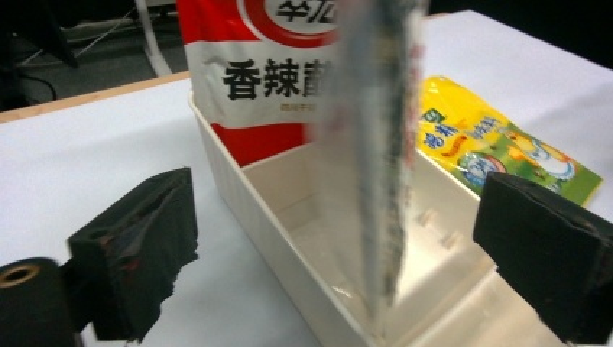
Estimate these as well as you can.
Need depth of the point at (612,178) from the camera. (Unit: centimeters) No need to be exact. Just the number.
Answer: 32
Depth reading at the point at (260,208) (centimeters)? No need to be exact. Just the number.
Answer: 16
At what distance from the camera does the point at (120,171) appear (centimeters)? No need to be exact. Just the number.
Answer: 27
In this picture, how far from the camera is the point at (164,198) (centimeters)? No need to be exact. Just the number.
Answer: 7
